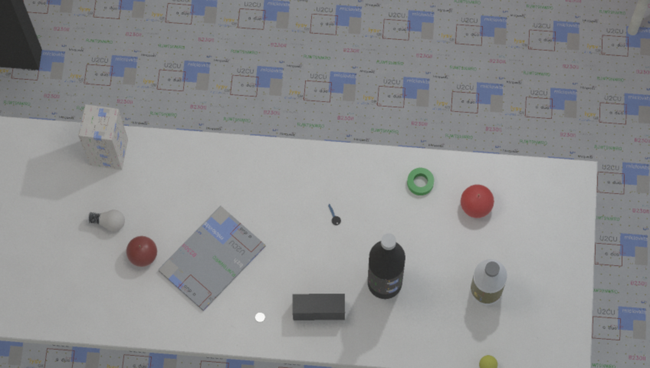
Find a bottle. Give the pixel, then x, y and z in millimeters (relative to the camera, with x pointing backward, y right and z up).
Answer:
(385, 267), at (-3612, 125, -173)

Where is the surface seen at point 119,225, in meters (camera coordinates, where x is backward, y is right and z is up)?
(-3.826, -0.447, -0.089)

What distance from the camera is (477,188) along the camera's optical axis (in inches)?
150.29

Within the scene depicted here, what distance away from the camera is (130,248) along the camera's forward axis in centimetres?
378.6

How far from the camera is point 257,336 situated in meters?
3.777

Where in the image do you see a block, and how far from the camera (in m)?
[318, 307], 3.736 m

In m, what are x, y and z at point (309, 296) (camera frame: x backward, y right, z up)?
(-3.744, -0.034, -0.240)

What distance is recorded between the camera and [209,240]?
3839 millimetres

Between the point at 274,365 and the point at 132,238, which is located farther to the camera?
the point at 274,365

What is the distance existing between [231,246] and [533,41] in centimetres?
140.0

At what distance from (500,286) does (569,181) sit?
34.7 centimetres

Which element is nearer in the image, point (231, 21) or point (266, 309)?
point (266, 309)

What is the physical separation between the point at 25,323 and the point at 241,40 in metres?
1.354

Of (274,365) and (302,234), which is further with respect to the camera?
(274,365)

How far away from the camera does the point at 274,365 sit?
4.561m

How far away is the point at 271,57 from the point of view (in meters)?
4.853

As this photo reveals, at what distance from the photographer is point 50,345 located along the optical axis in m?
4.583

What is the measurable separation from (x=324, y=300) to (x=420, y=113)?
117.1cm

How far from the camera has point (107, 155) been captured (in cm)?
382.7
